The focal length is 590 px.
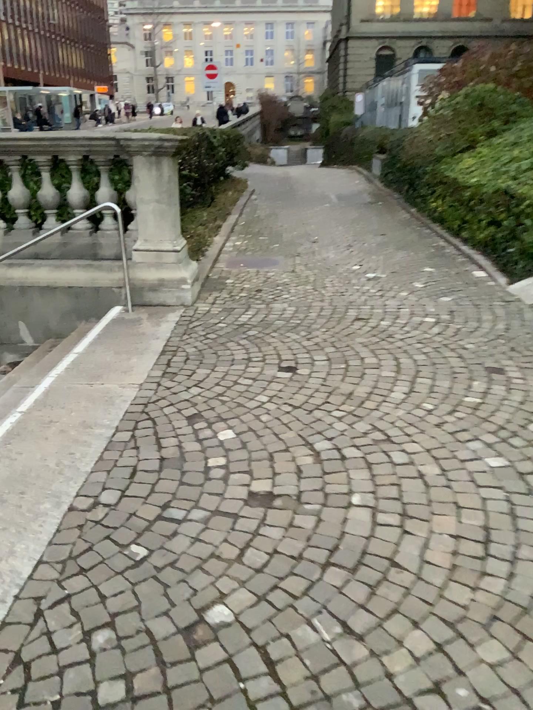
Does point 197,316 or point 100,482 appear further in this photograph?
point 197,316

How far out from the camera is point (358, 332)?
4.52 metres

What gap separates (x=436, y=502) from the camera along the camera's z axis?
2477 millimetres

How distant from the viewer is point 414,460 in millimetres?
2791

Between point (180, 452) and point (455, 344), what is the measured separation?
7.57ft

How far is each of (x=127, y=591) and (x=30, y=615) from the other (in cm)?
32

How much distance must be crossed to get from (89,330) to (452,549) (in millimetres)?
3378

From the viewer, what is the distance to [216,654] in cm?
178

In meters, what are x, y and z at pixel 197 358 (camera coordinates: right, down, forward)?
(-0.48, 0.07, 4.09)

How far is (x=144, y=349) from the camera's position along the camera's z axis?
422 centimetres

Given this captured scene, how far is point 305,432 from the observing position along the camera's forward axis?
3.09 metres

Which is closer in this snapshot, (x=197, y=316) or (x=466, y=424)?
(x=466, y=424)

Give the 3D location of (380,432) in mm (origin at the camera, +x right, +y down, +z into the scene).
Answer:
(599, 446, 3057)

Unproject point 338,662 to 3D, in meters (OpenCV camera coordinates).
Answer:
(0.22, 0.94, 1.74)

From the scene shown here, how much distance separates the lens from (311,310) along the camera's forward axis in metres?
4.99

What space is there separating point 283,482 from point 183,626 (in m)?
0.89

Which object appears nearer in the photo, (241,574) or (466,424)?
(241,574)

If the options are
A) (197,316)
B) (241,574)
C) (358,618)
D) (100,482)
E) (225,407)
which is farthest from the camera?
(197,316)

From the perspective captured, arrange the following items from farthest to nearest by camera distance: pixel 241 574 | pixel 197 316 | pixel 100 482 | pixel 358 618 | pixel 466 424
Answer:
pixel 197 316 → pixel 466 424 → pixel 100 482 → pixel 241 574 → pixel 358 618

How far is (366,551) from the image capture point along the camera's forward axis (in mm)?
2189

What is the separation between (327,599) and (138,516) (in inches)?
34.6

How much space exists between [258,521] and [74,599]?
75 centimetres

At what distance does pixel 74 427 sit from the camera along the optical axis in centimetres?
314
